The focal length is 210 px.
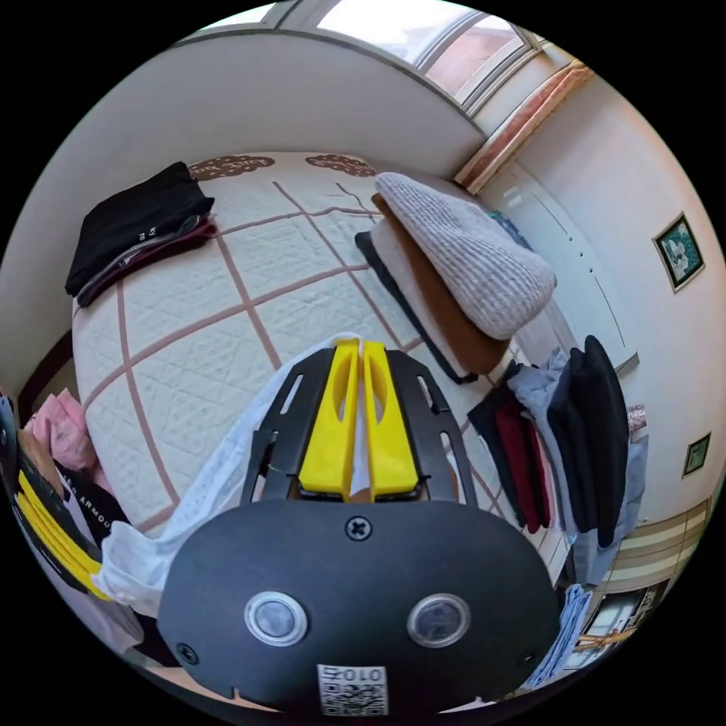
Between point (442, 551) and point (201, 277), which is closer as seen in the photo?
point (442, 551)

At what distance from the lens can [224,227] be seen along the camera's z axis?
0.944 feet

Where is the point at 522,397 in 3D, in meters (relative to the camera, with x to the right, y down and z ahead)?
(0.240, 0.040, 0.265)

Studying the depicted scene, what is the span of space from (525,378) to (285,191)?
63.0 cm

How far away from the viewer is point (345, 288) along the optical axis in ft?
1.12

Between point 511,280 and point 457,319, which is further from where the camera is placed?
point 457,319

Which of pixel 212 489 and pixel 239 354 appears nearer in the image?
pixel 212 489

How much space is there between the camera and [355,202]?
1.503ft

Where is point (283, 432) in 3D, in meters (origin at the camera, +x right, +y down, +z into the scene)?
(-0.030, 0.023, 0.074)

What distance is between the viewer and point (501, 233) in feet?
1.03

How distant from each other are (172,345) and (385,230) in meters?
0.37

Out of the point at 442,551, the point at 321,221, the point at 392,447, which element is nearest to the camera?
the point at 442,551

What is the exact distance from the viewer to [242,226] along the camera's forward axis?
303 mm

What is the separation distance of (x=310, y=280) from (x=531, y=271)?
1.094 feet

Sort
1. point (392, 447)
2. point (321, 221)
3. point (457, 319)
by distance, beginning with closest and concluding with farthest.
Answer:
1. point (392, 447)
2. point (457, 319)
3. point (321, 221)

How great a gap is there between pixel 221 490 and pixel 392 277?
1.323 feet

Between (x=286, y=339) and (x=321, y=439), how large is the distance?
0.23 metres

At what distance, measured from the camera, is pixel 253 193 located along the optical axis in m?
0.34

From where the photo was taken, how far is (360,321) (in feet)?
1.09

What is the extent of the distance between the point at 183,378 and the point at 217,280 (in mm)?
155

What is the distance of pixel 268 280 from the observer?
289 mm

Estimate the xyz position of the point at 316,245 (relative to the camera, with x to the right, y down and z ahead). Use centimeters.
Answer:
(-8.6, -23.4, 35.1)

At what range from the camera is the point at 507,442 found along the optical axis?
1.046ft
